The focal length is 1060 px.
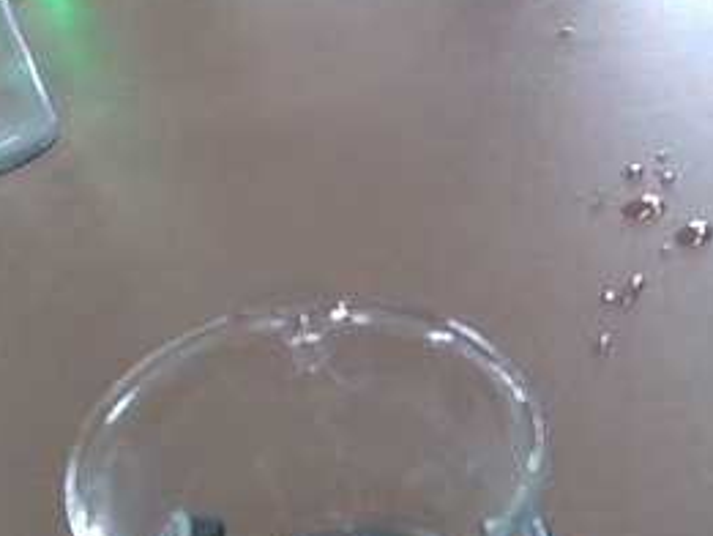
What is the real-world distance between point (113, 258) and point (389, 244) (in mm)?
120

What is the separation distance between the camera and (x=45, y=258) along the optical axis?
0.456m

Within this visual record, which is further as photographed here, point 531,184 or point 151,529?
point 531,184

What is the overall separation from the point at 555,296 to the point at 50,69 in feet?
1.521

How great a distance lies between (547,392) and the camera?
302mm

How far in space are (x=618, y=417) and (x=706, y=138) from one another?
0.164m

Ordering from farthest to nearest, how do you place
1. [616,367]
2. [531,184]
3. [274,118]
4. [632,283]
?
[274,118]
[531,184]
[632,283]
[616,367]

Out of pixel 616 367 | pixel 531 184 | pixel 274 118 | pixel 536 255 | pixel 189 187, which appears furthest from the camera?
pixel 274 118

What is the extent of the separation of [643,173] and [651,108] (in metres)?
0.059

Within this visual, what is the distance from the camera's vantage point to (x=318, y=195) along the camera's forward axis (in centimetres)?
44.5

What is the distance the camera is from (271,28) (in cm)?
66.3

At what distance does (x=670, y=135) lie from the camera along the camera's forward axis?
0.414m

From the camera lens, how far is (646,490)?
0.858 feet

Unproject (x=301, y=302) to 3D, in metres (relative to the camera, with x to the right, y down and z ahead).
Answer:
(-0.019, 0.012, 0.378)

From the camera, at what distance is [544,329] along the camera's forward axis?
0.328m

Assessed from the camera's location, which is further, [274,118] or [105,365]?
[274,118]

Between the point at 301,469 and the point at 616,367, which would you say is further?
the point at 616,367

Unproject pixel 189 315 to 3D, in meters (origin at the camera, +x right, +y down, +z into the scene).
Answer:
(-0.059, 0.017, 0.388)

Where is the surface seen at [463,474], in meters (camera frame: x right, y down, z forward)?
(0.015, 0.028, 0.147)

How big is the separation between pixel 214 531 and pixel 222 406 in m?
0.018

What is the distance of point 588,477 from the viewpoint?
27.0cm

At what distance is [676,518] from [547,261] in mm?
124

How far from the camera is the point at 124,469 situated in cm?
13.6
